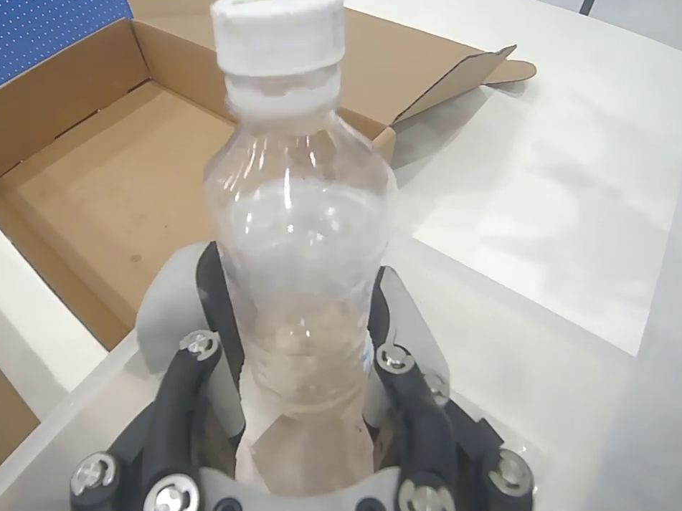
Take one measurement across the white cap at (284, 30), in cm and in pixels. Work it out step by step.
True span ≈ 3.0 cm
Endpoints: (214, 36), (343, 26)
Span in pixels = √((343 − 214)² + (36 − 26)²) = 129 px
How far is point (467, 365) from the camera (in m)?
0.212
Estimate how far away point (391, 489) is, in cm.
6.2
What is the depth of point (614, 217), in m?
0.261
